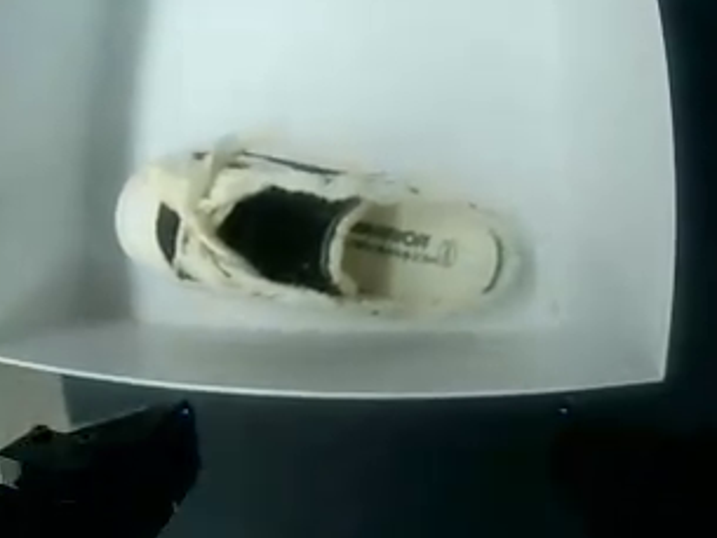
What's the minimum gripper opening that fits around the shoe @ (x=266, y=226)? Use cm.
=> 7.1 centimeters
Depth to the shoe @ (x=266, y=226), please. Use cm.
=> 27.4 centimeters
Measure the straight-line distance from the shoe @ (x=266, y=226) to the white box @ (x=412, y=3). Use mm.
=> 204 millimeters
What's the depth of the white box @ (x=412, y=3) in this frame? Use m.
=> 0.343 meters
